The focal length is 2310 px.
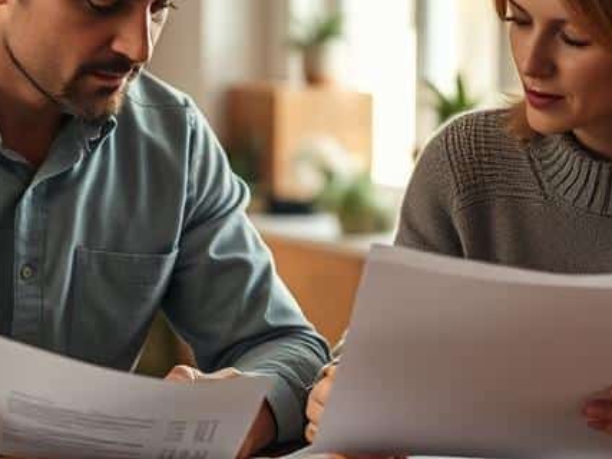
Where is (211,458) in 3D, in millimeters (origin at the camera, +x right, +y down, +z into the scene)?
(-80, 193, 1950)

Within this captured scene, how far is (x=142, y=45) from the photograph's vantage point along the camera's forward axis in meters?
2.24

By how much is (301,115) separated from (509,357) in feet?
13.1

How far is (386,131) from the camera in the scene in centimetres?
595

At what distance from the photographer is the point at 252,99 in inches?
234

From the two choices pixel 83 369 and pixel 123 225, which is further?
pixel 123 225

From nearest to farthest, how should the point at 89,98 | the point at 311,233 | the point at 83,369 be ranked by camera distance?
the point at 83,369
the point at 89,98
the point at 311,233

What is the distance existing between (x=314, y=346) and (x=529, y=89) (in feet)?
1.17

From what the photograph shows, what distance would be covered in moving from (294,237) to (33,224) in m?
2.93

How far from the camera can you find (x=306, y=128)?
19.1 ft

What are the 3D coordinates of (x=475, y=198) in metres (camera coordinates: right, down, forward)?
(0.18, -0.03, 2.53)

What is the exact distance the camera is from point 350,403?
186 centimetres

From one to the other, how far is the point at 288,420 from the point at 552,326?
501 mm

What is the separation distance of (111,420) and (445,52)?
13.0 ft

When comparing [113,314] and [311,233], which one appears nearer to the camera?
[113,314]

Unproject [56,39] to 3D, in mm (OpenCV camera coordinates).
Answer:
(-244, -186, 2246)

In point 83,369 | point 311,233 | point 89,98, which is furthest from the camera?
point 311,233

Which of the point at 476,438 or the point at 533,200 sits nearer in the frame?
the point at 476,438

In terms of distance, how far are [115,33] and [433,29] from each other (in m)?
3.51

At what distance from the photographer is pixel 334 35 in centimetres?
585

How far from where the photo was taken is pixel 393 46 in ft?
19.3

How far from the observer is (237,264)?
2.47m

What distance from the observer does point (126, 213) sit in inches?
94.9
